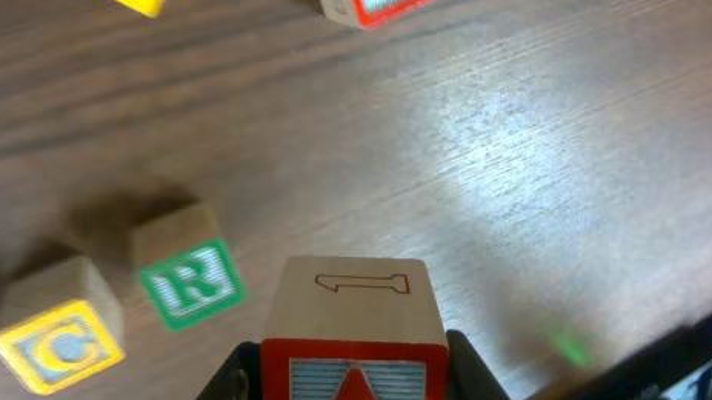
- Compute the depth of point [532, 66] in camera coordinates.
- ~23.7 cm
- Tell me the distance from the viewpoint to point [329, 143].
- ~20.8 cm
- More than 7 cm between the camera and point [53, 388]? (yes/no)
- yes
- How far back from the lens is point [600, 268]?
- ~33.3 cm
